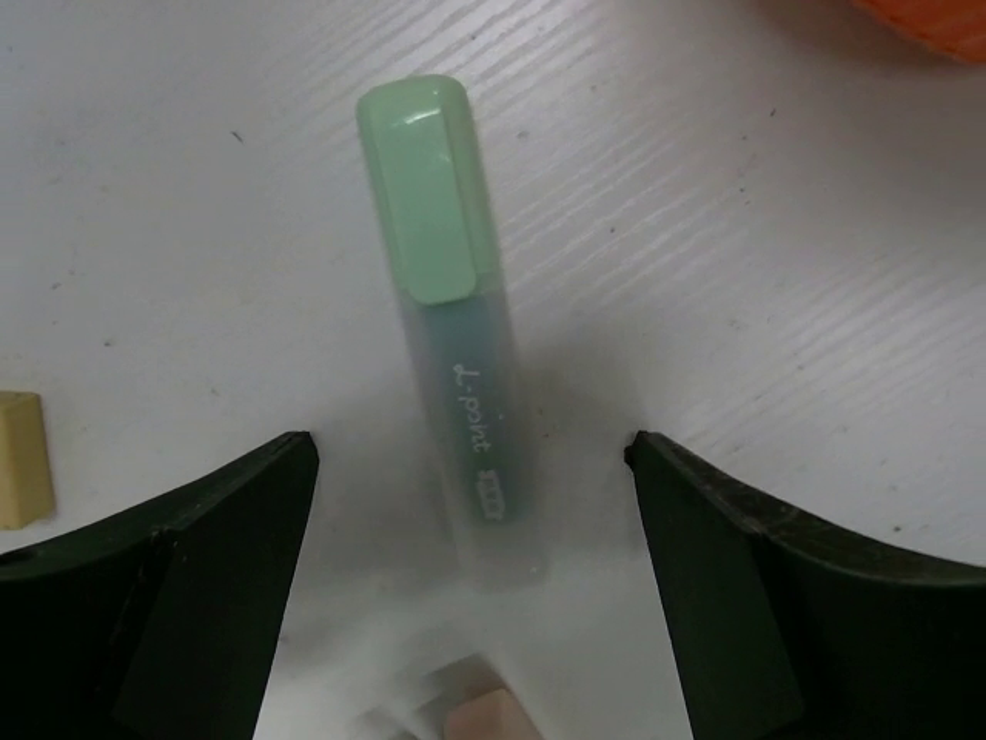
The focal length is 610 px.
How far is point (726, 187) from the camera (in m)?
0.134
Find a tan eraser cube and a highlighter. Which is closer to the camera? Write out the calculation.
Tan eraser cube: at (25, 474), depth ≈ 14.7 cm
Highlighter: at (416, 119), depth ≈ 12.1 cm
Comparison: 12.1 < 14.7
Closer: highlighter
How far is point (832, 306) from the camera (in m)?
0.140
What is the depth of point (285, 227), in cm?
13.8
